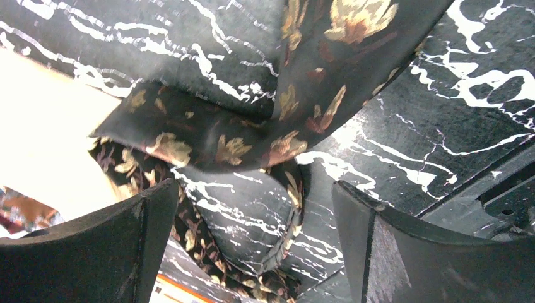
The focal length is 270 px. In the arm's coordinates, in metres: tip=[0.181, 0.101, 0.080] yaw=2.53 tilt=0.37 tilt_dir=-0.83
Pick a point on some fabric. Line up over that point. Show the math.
Fabric: pixel (351, 44)
Going straight down, the gripper lands at: (290, 112)
Error right in the image ≈ 0.034 m
Error up in the image ≈ 0.070 m
Image right, in the arm's axes = (cos(yaw), sin(yaw)) = (cos(2.53), sin(2.53)) = (-0.819, 0.574)
Image up, in the arm's axes = (-sin(yaw), cos(yaw)) = (-0.574, -0.819)
Move = error right × image right + error up × image up = 0.034 × (-0.819, 0.574) + 0.070 × (-0.574, -0.819) = (-0.068, -0.038) m
Goal = tip + move = (0.181, 0.101) + (-0.068, -0.038) = (0.113, 0.063) m
Distance to move = √((-0.068)² + (-0.038)²) = 0.078 m
Lined up before moving (within 0.02 m)? 0.078 ≥ 0.02, so no
